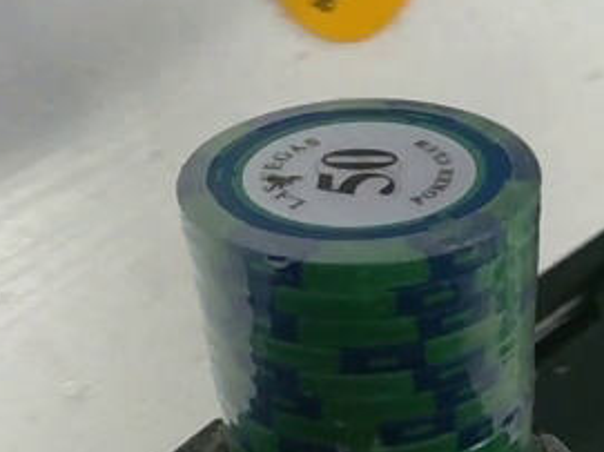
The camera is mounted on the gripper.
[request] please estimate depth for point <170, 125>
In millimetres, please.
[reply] Somewhere near 278 millimetres.
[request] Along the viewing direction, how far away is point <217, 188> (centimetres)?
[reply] The camera is 10.6 centimetres from point <217, 188>.
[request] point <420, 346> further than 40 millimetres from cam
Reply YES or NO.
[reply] YES
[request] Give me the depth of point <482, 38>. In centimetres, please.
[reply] The depth is 31.4 centimetres.
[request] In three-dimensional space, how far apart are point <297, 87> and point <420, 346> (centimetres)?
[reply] Close to 20.1 centimetres.
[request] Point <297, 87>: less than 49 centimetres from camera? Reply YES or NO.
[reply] YES
